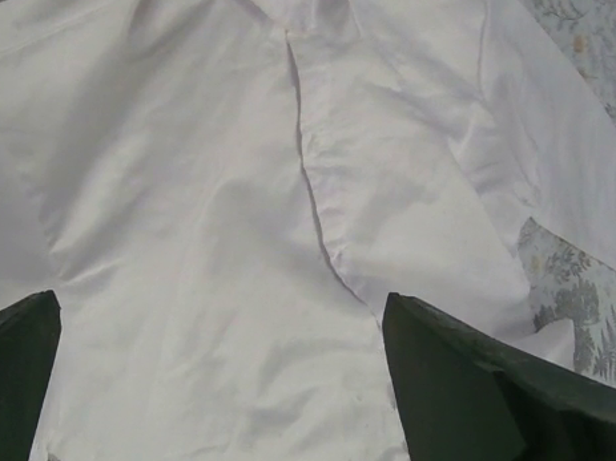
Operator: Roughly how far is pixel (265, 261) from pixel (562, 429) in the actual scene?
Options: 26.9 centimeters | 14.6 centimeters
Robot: 26.9 centimeters
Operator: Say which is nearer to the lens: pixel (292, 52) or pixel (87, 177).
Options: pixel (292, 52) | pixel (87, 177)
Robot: pixel (87, 177)
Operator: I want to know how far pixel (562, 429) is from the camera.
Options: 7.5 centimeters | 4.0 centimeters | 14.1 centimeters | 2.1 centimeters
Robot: 7.5 centimeters
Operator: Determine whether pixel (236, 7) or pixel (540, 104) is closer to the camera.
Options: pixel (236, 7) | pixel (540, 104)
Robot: pixel (236, 7)
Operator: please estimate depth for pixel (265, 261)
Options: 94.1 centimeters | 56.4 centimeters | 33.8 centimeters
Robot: 33.8 centimeters
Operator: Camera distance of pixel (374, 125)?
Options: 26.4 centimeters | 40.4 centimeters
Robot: 40.4 centimeters
